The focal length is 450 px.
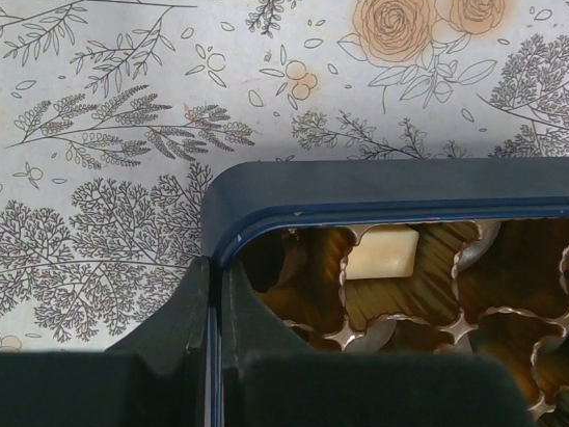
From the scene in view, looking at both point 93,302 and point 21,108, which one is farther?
point 93,302

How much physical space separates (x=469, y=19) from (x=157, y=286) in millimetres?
196

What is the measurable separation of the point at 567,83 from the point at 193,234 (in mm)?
199

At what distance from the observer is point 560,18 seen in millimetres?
231

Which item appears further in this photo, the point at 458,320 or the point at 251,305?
the point at 458,320

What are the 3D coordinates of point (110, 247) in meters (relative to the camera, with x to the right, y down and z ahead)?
(-0.084, 0.017, 0.206)

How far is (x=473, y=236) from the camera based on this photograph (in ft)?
0.58

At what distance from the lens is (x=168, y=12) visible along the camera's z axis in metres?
0.19

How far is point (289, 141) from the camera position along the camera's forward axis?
0.21 m

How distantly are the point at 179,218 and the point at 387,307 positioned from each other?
101 mm

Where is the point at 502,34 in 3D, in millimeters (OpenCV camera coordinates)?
(102, -85, 226)

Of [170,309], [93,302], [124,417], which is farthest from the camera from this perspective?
[93,302]

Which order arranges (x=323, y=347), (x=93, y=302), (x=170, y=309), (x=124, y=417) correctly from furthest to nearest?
(x=93, y=302) > (x=323, y=347) > (x=170, y=309) > (x=124, y=417)

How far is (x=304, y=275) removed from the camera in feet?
0.57

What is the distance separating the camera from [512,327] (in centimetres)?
19.8

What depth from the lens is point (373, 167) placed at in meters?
0.18

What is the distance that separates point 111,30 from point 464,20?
0.16 m

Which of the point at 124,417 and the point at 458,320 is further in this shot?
the point at 458,320

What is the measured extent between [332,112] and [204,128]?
0.201ft

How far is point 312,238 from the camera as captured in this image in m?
0.17

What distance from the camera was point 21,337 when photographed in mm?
205

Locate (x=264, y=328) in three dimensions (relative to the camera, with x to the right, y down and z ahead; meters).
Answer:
(-0.004, 0.022, 0.087)

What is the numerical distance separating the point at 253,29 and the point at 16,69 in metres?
0.11
